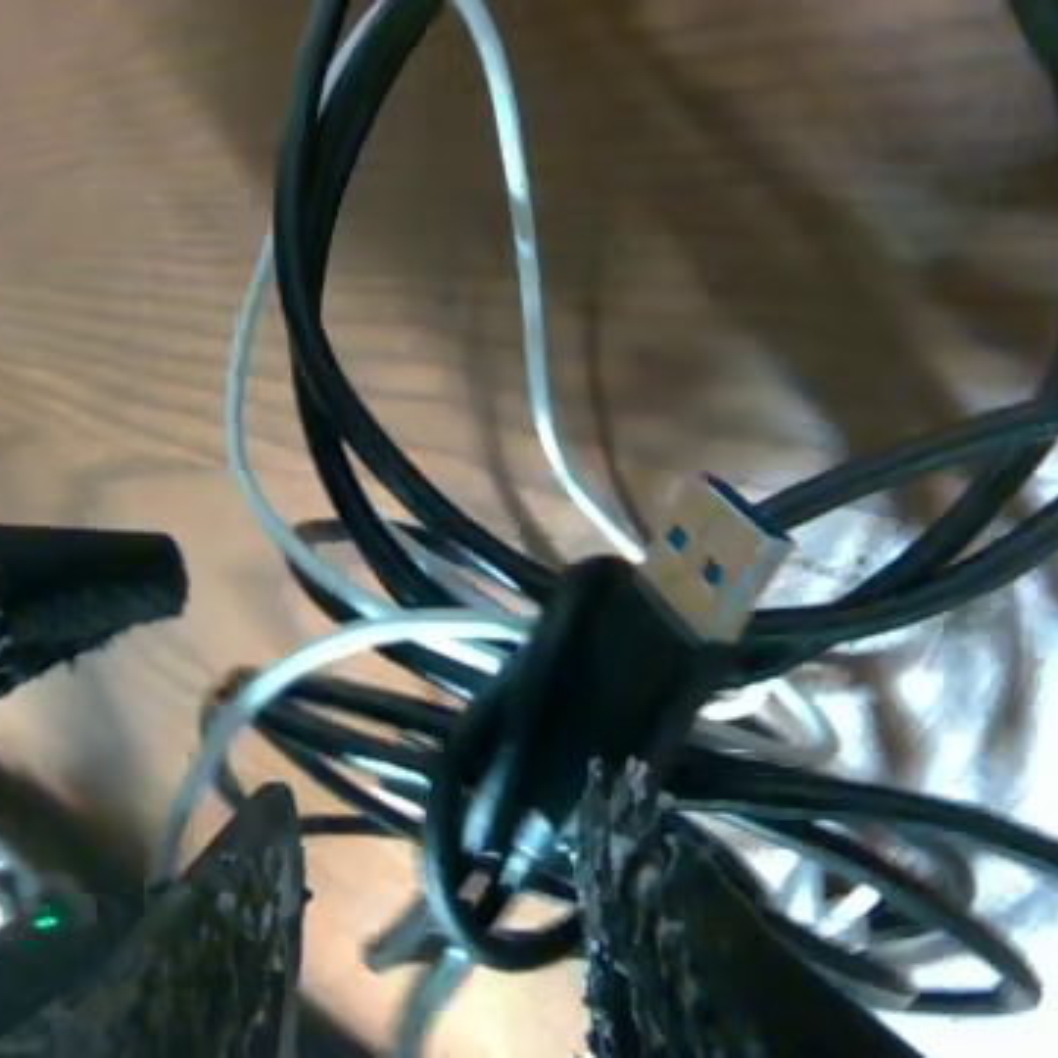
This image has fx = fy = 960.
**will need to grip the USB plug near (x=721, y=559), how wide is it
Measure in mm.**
Around 13 mm, I'd say.

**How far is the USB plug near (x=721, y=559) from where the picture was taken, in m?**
It's about 0.098 m away.

